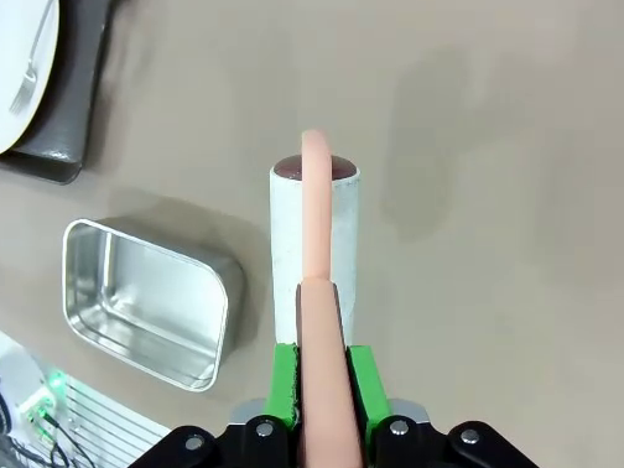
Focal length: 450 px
Input: Where along the depth axis is the spot at (622, 141), counting from the camera? A rough figure will do.
Output: approx. 295 mm
Input: Where along the depth axis is the spot at (140, 438), counting from the camera? A rough figure will do.
Output: approx. 701 mm
Input: Where along the depth axis is the spot at (374, 110), counting from the camera? A rough figure will do.
Output: approx. 346 mm
